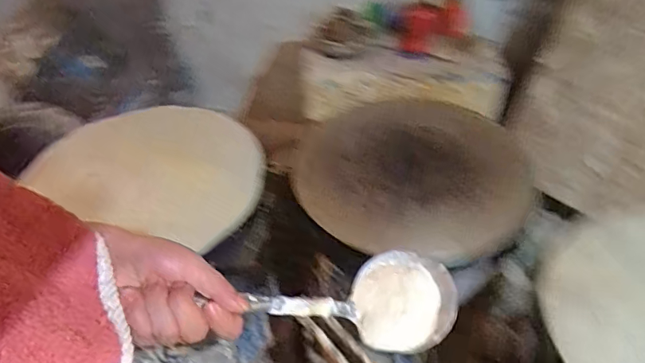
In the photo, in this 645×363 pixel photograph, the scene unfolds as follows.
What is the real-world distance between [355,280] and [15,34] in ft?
4.022

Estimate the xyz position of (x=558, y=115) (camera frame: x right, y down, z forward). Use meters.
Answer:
(0.604, -0.170, 1.199)

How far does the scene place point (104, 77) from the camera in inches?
51.48

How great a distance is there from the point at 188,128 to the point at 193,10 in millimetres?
874

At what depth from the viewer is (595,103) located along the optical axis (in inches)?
43.87

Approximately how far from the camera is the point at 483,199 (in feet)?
2.355

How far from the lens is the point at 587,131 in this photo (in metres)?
1.168

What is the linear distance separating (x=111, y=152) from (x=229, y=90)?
901mm

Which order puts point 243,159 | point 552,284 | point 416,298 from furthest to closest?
point 243,159
point 552,284
point 416,298

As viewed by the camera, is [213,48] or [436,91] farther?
[213,48]

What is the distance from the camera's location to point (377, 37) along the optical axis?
1063mm

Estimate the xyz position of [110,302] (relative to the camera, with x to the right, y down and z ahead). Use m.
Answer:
(-0.131, 0.075, 0.290)

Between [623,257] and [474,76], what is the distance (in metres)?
0.500

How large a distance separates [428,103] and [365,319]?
619 mm

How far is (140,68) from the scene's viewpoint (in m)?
1.609

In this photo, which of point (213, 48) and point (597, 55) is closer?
point (597, 55)

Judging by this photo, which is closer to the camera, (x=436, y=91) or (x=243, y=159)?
(x=243, y=159)

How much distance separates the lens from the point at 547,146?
1.262 metres

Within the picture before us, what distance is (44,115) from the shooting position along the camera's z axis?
129.0 cm

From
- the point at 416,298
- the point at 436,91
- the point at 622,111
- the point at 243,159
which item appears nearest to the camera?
the point at 416,298

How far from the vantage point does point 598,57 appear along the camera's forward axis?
1054 millimetres

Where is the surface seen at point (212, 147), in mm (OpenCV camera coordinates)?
(-189, -58, 805)

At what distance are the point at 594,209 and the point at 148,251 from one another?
1215mm
